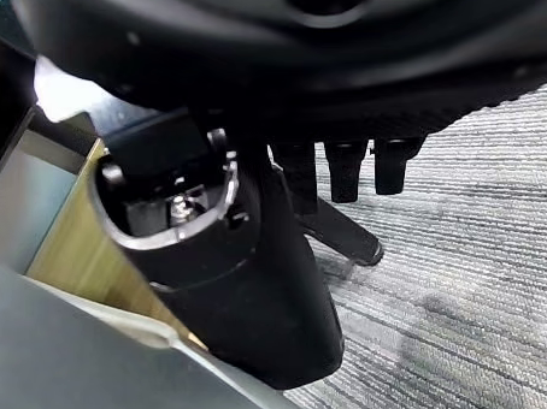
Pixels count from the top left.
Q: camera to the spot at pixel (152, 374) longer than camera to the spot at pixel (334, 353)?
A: No
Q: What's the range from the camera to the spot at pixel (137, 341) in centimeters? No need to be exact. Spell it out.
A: Eight centimetres
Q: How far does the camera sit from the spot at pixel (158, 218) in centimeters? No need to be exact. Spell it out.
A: Seven centimetres
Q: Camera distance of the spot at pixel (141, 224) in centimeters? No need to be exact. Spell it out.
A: Seven centimetres
